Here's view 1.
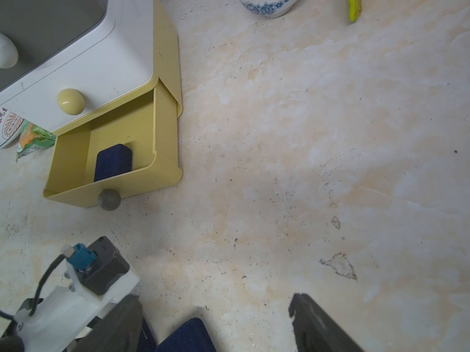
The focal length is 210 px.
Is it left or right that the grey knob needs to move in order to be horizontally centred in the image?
right
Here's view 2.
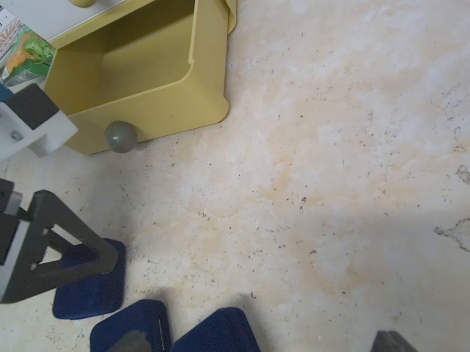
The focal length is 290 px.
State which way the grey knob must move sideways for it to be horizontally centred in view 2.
right
